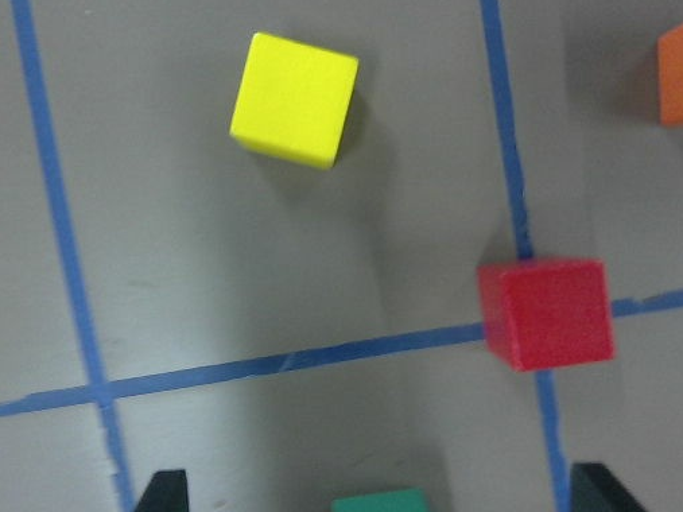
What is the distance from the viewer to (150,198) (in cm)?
34.7

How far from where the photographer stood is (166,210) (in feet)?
1.14

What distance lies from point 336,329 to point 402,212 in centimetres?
7.6

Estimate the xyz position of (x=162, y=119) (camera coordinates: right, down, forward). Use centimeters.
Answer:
(-9.9, -7.6, 34.2)

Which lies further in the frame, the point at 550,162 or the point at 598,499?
the point at 550,162

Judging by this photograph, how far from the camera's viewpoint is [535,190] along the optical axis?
35.1 centimetres

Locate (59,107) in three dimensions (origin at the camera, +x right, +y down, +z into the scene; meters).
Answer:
(-0.155, -0.082, 0.340)

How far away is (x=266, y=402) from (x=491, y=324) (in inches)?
5.31

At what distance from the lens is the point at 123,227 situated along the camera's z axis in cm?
34.8

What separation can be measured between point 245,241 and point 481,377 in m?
0.16

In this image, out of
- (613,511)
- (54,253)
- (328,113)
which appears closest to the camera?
(613,511)

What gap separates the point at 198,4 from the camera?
1.102 ft

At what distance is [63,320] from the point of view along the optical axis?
35.2cm

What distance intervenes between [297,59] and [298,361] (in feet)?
0.55

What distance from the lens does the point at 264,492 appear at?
365 millimetres

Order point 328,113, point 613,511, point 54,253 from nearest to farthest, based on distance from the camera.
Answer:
point 613,511
point 328,113
point 54,253

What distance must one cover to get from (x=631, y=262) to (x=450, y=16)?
0.17 metres

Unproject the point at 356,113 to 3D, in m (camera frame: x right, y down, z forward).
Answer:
(0.008, -0.078, 0.343)

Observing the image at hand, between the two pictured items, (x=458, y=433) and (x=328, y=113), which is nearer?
(x=328, y=113)

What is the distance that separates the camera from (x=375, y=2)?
33.6 centimetres

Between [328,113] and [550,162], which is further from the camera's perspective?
[550,162]

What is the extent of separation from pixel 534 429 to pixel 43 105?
0.33m

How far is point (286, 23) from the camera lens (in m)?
0.34
